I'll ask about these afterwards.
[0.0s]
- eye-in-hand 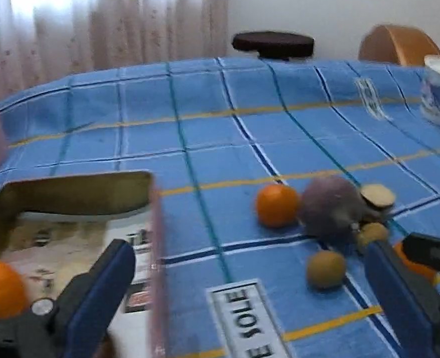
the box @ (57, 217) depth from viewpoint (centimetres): 24.6
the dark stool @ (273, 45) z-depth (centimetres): 189.7
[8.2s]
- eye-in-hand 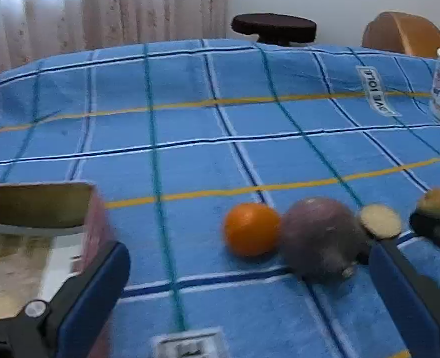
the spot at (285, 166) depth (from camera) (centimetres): 26.7
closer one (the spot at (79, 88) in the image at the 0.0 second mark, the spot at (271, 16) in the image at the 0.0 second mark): spot at (79, 88) in the image at the 0.0 second mark
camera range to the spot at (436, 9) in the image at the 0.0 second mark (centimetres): 171.8
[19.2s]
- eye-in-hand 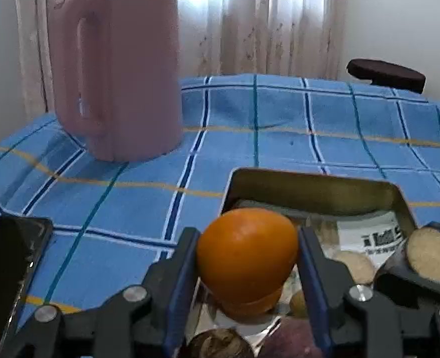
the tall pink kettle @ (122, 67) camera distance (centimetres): 30.7
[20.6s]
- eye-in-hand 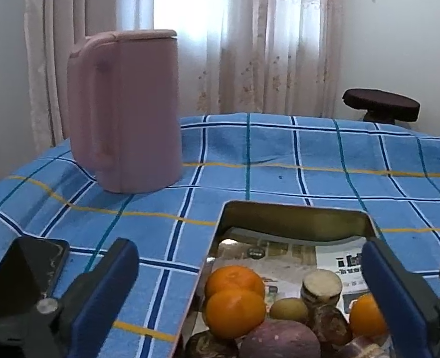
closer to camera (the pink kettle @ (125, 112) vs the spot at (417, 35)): pink kettle @ (125, 112)
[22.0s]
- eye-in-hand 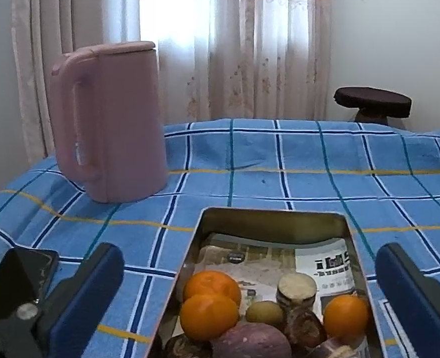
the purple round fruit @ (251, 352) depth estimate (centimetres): 16.1
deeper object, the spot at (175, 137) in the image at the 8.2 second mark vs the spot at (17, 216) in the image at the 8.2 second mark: spot at (175, 137) in the image at the 8.2 second mark
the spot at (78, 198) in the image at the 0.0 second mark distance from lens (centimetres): 24.0
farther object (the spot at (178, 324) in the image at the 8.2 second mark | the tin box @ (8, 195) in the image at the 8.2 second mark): tin box @ (8, 195) in the image at the 8.2 second mark
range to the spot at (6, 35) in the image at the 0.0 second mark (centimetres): 75.0
